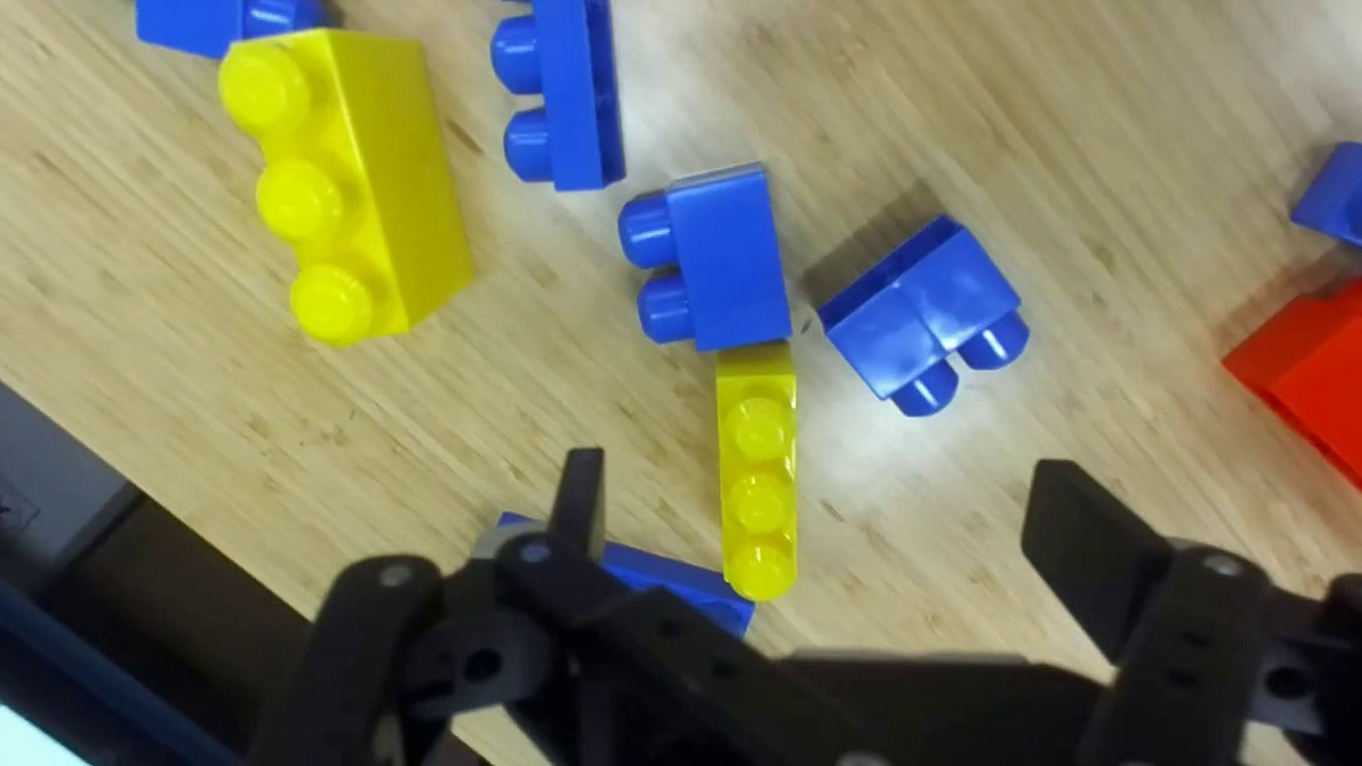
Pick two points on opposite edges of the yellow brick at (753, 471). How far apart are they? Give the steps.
Physical size: about 3.0 cm
Edge pixels: (719, 471), (794, 471)
Apparent size = 794 - 719 = 75 px
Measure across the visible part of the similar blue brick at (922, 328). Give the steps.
Physical size: about 6.2 cm
Edge pixels: (860, 375), (999, 271)
Apparent size = sqrt((999 - 860)^2 + (375 - 271)^2) = 174 px
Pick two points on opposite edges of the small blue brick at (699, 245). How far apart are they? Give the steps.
Physical size: about 6.5 cm
Edge pixels: (688, 178), (718, 349)
Apparent size = sqrt((718 - 688)^2 + (349 - 178)^2) = 174 px
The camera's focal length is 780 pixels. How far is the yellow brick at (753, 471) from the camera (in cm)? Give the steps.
Depth = focal length * physical size / apparent size = 780 * 3.0 / 75 = 31.2 cm
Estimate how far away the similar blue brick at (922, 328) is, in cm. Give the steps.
Depth = focal length * physical size / apparent size = 780 * 6.2 / 174 = 27.8 cm
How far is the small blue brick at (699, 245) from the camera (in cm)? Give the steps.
Depth = focal length * physical size / apparent size = 780 * 6.5 / 174 = 29.1 cm
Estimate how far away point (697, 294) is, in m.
0.29
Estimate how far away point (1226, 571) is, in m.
0.11
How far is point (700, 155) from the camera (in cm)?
30.5
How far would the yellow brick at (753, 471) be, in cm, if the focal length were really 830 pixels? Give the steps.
Depth = focal length * physical size / apparent size = 830 * 3.0 / 75 = 33.2 cm
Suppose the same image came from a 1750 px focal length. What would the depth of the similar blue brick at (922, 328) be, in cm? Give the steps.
Depth = focal length * physical size / apparent size = 1750 * 6.2 / 174 = 62.4 cm
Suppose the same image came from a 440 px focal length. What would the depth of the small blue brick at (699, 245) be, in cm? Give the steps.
Depth = focal length * physical size / apparent size = 440 * 6.5 / 174 = 16.4 cm
